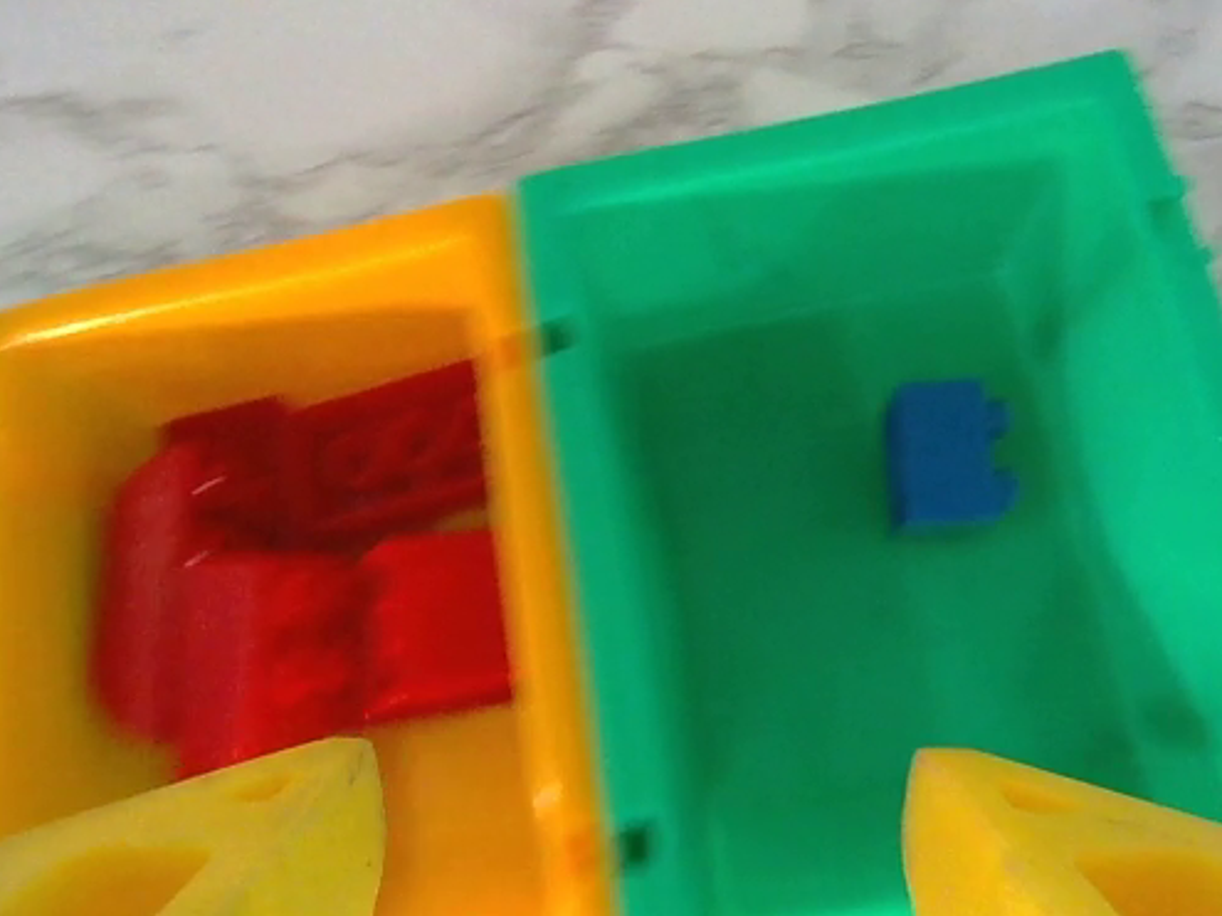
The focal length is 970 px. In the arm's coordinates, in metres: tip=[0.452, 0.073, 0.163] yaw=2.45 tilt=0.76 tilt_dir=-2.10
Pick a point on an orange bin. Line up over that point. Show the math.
Orange bin: at (23, 462)
Going straight down, the gripper lands at: (740, 760)
Gap right in the picture ≈ -0.140 m
Gap up in the picture ≈ 0.057 m
Picture right, in the arm's axes = (cos(yaw), sin(yaw)) = (cos(2.45), sin(2.45)) = (-0.770, 0.638)
Picture up, in the arm's axes = (-sin(yaw), cos(yaw)) = (-0.638, -0.770)
Move = gap right × picture right + gap up × picture up = -0.140 × (-0.770, 0.638) + 0.057 × (-0.638, -0.770) = (0.071, -0.133) m
New position = tip + move = (0.452, 0.073) + (0.071, -0.133) = (0.523, -0.060) m
Distance to move = √(0.071² + (-0.133)²) = 0.151 m
Lined up already (within 0.02 m)? 0.151 ≥ 0.02, so no
